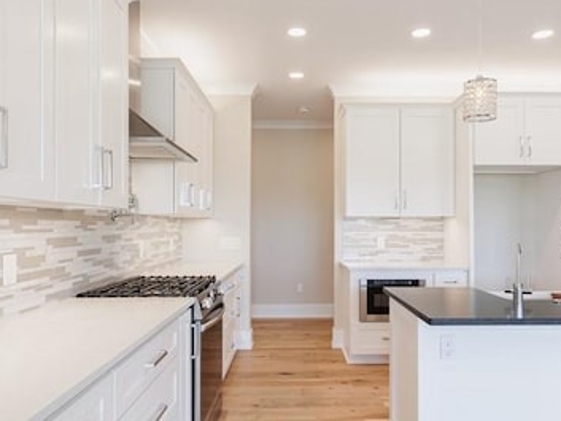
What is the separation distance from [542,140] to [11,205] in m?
4.18

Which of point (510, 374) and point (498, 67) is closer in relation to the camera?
point (510, 374)

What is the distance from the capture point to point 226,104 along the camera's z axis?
4.77m

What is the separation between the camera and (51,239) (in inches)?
89.8

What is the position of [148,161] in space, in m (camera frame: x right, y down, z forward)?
(-0.89, -0.33, 3.28)

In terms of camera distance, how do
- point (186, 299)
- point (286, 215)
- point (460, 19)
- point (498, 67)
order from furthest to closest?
point (286, 215), point (498, 67), point (460, 19), point (186, 299)

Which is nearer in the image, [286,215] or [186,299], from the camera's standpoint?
[186,299]

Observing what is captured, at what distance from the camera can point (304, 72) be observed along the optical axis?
4.36 metres

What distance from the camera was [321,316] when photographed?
639cm

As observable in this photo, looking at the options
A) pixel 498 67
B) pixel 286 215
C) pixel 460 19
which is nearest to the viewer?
pixel 460 19

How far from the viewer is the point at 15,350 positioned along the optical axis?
143 centimetres

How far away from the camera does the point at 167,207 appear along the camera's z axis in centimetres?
328

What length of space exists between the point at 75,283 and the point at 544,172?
4.35m

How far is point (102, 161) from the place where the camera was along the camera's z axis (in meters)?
2.05

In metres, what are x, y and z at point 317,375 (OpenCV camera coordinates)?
(0.31, 1.39, 3.89)

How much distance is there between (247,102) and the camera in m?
4.76

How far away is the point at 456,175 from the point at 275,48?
2.08m

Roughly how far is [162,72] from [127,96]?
944mm

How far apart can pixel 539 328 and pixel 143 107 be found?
2741mm

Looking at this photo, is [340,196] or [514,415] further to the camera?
[340,196]

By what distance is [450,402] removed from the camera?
1998mm

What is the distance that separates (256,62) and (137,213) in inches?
68.0

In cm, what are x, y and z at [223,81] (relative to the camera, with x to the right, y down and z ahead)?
(-55, -126, 468)
